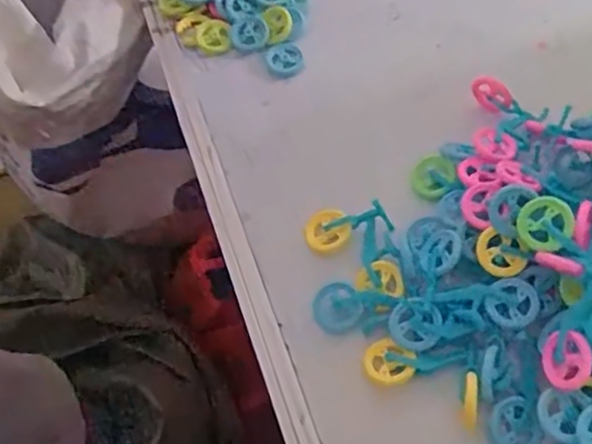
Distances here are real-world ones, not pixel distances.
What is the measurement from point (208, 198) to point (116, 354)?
1.304 ft

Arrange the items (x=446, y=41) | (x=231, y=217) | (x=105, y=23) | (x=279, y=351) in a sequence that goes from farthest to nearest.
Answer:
(x=105, y=23) → (x=446, y=41) → (x=231, y=217) → (x=279, y=351)

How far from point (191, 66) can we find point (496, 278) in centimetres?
28.7

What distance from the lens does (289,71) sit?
493mm

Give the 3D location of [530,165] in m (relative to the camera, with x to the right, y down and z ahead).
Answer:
(0.147, -0.035, 0.394)

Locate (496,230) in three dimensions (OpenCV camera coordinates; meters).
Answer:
(0.114, 0.005, 0.358)

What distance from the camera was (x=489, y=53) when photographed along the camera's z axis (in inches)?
18.27

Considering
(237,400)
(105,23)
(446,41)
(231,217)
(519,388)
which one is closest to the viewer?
(519,388)

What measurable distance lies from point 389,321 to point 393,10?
26.0 cm

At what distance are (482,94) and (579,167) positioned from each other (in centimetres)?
8.4

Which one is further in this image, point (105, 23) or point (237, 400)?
point (237, 400)

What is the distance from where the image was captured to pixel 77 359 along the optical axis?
76.8 cm

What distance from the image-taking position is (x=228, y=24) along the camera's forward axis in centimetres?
51.3

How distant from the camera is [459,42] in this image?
475 mm

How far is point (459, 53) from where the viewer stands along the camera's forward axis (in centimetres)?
46.8

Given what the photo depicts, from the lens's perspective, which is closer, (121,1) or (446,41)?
(446,41)

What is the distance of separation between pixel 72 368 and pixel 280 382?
462mm

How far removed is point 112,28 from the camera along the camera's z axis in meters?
0.55

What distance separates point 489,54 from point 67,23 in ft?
1.08

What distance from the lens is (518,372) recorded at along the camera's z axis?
0.34m

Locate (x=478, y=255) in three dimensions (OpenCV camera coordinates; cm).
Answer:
(10.4, 1.9, 36.0)

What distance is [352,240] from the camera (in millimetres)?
406
